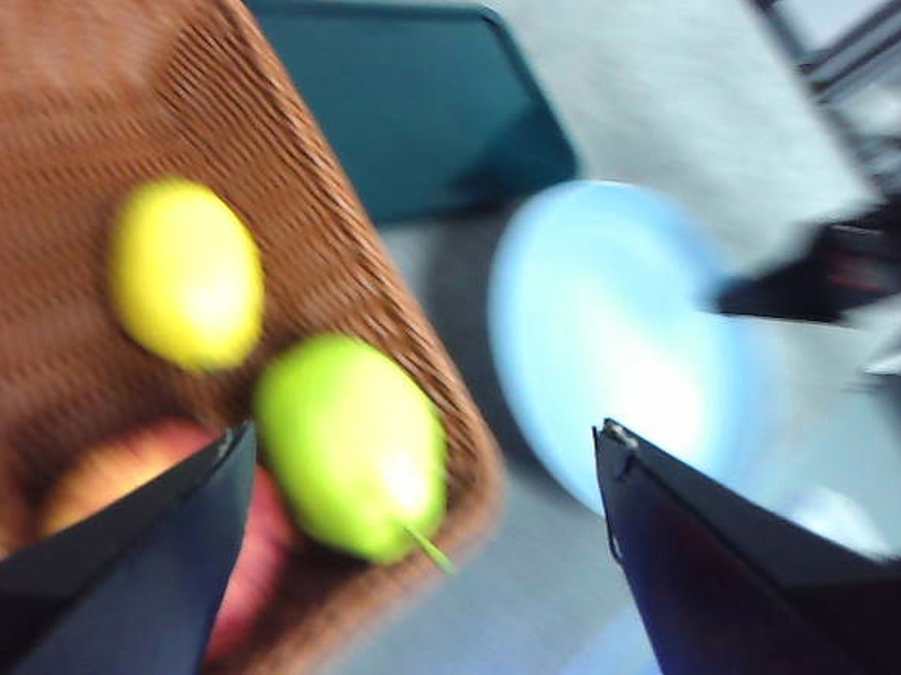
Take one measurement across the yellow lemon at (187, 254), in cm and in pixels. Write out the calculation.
True span ≈ 8.0 cm
Opposite edges: (187, 180), (187, 370)
Span in pixels = 370 - 180 = 190 px
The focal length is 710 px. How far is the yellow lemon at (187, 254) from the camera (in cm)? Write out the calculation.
Distance = focal length × true span / span in pixels = 710 × 8.0 / 190 = 29.9 cm
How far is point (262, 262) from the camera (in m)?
0.353
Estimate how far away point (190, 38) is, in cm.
35.2
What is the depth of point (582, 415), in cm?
45.0
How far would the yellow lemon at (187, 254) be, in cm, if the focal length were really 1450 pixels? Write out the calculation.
Distance = focal length × true span / span in pixels = 1450 × 8.0 / 190 = 61.1 cm
